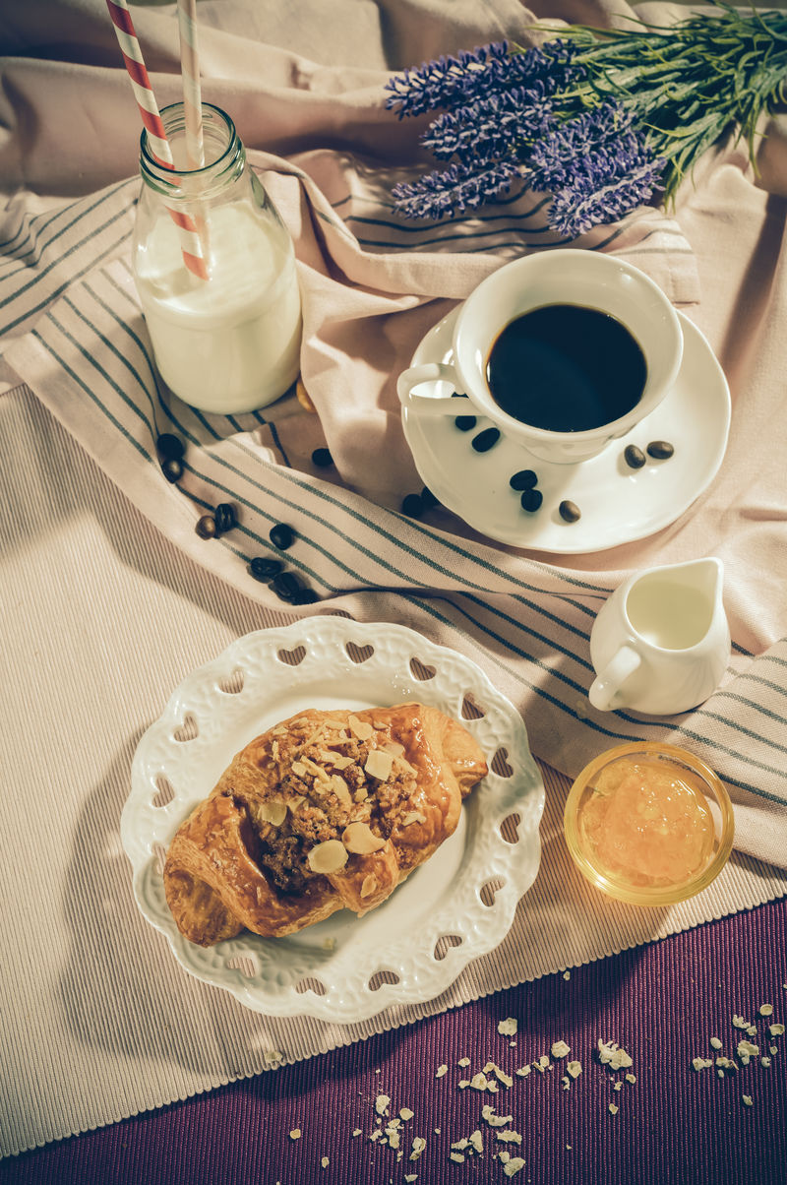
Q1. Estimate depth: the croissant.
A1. 45.5 centimetres from the camera.

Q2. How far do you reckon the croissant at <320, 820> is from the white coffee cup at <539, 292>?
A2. It comes to 25.1 centimetres.

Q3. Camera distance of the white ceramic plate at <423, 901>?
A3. Depth: 48.8 centimetres.

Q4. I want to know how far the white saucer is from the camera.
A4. Close to 52.3 centimetres.

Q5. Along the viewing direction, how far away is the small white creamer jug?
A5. I'd estimate 50.8 centimetres.

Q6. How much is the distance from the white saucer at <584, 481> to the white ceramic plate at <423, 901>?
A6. About 20.0 centimetres apart.

